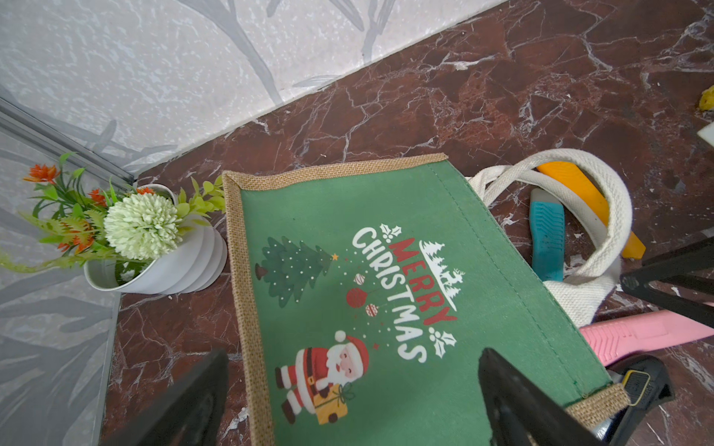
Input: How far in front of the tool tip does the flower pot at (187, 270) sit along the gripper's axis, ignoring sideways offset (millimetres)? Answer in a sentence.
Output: Measured along the approach axis, the fingertips are short of the flower pot by 195 mm.
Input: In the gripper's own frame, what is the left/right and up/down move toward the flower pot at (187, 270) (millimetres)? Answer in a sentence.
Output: It's 213 mm left and 107 mm down in the gripper's frame.
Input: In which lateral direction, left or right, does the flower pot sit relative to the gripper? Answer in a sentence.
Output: The lateral correction needed for the flower pot is to the left.
